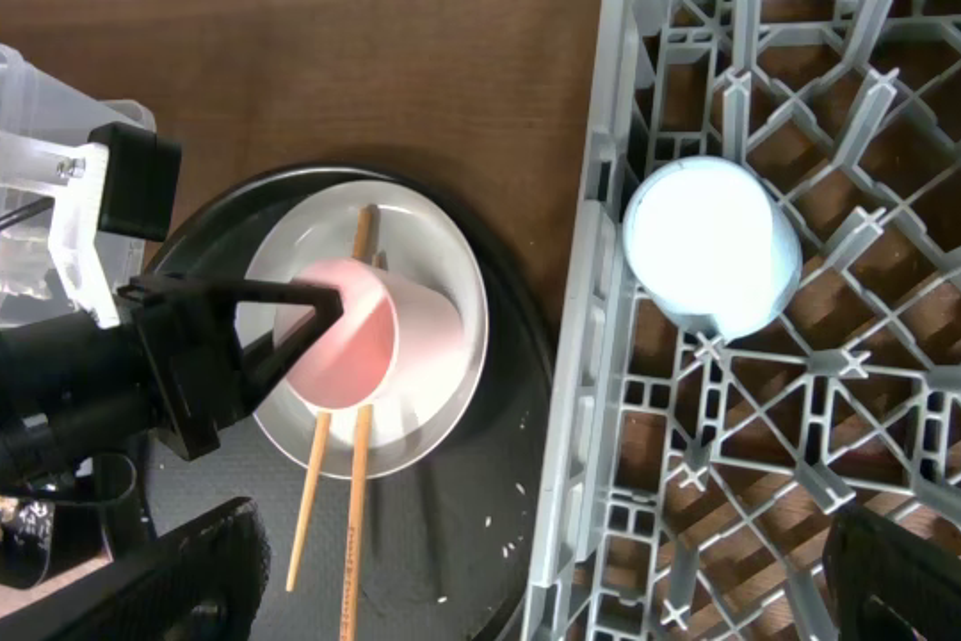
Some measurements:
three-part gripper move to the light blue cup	Right 64mm; up 6mm; forward 138mm.
